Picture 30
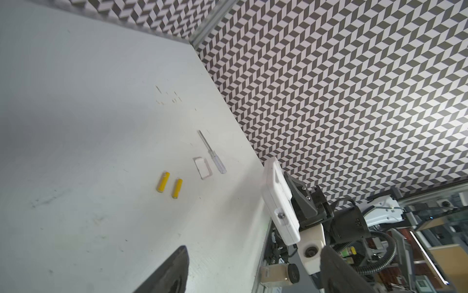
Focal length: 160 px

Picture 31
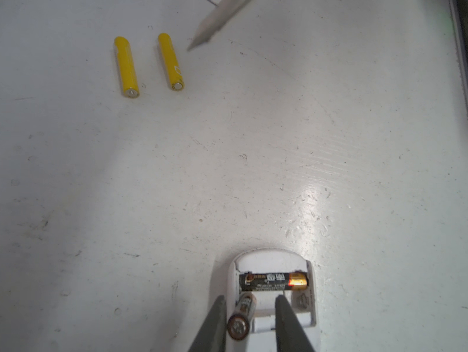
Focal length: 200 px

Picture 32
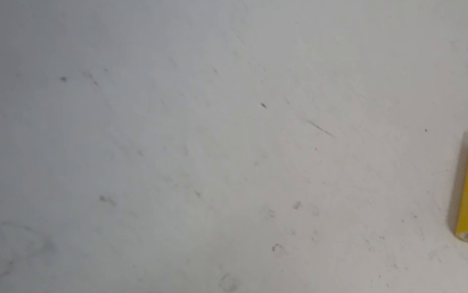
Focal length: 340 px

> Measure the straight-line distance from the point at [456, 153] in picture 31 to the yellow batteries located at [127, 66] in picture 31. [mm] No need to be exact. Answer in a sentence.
The Euclidean distance from the point at [456, 153] in picture 31 to the yellow batteries located at [127, 66] in picture 31 measures 317 mm.
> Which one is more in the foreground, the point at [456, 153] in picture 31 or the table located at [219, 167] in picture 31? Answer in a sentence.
For the point at [456, 153] in picture 31 versus the table located at [219, 167] in picture 31, closer to the camera is the table located at [219, 167] in picture 31.
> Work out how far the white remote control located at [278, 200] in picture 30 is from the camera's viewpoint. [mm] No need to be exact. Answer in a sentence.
In camera coordinates, the white remote control located at [278, 200] in picture 30 has a depth of 191 mm.
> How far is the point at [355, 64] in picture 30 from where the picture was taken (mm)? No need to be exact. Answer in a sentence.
The camera sees the point at [355, 64] in picture 30 at a depth of 599 mm.
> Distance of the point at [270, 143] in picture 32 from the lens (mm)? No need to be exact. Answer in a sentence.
The z-distance from the camera to the point at [270, 143] in picture 32 is 114 mm.
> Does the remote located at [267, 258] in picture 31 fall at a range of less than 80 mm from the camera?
no
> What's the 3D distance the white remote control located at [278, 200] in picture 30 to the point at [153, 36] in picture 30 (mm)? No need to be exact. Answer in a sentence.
The distance of the white remote control located at [278, 200] in picture 30 from the point at [153, 36] in picture 30 is about 599 mm.
